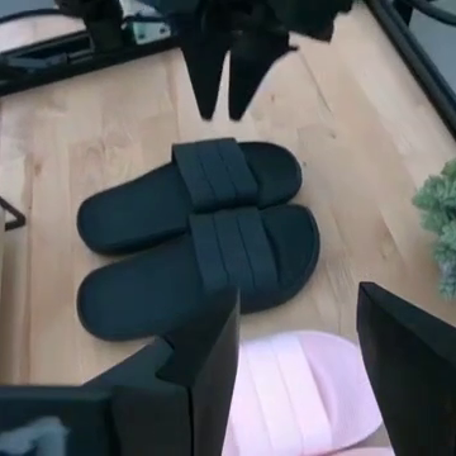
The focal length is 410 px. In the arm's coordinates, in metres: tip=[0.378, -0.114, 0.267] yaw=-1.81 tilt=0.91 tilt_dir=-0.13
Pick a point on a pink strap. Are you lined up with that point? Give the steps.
Pink strap: at (279, 419)
Where the gripper would land if it went straight down: (312, 410)
Offset right in the image ≈ -0.024 m
Offset up in the image ≈ -0.007 m
Image right, in the arm's axes = (cos(yaw), sin(yaw)) = (cos(-1.81), sin(-1.81)) = (-0.237, -0.972)
Image up, in the arm's axes = (-sin(yaw), cos(yaw)) = (0.972, -0.237)
Move = offset right × image right + offset up × image up = -0.024 × (-0.237, -0.972) + (-0.007) × (0.972, -0.237) = (-0.001, 0.025) m
New position = tip + move = (0.378, -0.114) + (-0.001, 0.025) = (0.377, -0.089) m
Length of the move = √((-0.001)² + 0.025²) = 0.025 m
Lined up (within 0.02 m)? 0.025 ≥ 0.02, so no
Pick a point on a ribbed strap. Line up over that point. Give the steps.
Ribbed strap: at (212, 164)
Where the gripper would land if it went straight down: (312, 410)
Offset right in the image ≈ -0.086 m
Offset up in the image ≈ 0.228 m
Image right, in the arm's axes = (cos(yaw), sin(yaw)) = (cos(-1.81), sin(-1.81)) = (-0.237, -0.972)
Image up, in the arm's axes = (-sin(yaw), cos(yaw)) = (0.972, -0.237)
Move = offset right × image right + offset up × image up = -0.086 × (-0.237, -0.972) + 0.228 × (0.972, -0.237) = (0.242, 0.030) m
New position = tip + move = (0.378, -0.114) + (0.242, 0.030) = (0.620, -0.084) m
Length of the move = √(0.242² + 0.030²) = 0.244 m
Lined up already (within 0.02 m)? 0.244 ≥ 0.02, so no
